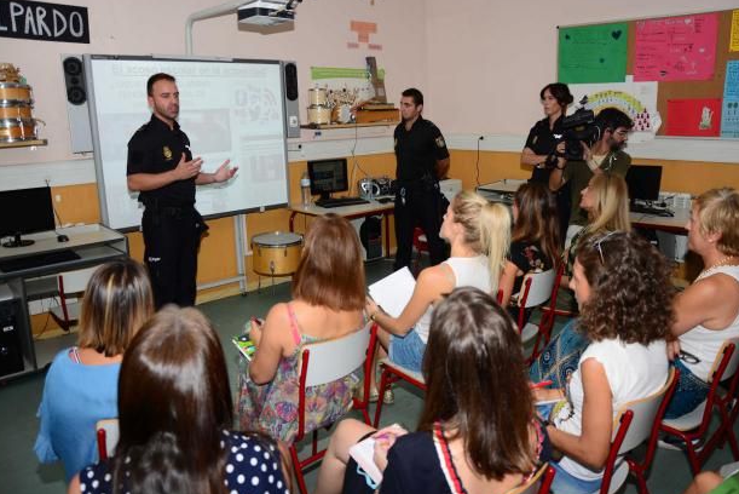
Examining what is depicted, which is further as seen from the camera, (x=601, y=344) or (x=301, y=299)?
(x=301, y=299)

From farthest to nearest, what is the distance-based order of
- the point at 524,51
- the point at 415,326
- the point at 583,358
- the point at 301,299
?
the point at 524,51, the point at 415,326, the point at 301,299, the point at 583,358

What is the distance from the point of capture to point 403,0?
19.6ft

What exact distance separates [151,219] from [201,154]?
95 cm

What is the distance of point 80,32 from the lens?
3.91m

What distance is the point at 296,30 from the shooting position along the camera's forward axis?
510 centimetres

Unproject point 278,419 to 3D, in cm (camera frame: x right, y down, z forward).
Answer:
(-33, 62, 207)

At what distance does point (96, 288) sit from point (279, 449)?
81 centimetres

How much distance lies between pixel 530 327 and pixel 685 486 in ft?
3.15

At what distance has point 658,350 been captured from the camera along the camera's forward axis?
1675mm

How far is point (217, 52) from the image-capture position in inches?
182

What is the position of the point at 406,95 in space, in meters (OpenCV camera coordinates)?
(0.32, -1.28, 4.85)

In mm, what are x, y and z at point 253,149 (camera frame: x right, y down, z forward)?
(-964, -809, 4790)

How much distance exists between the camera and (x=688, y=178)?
457 cm

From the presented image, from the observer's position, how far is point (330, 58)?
5393 millimetres

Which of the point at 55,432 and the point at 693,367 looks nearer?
the point at 55,432

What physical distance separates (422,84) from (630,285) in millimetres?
5013

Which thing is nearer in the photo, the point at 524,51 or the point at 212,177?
the point at 212,177

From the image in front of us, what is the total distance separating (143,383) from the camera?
107 cm

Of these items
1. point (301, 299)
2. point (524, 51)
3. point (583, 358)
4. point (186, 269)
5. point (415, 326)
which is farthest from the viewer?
point (524, 51)

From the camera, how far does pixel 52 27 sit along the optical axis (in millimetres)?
3772

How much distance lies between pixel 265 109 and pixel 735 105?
3.64 metres

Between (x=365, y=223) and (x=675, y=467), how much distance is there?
3697mm
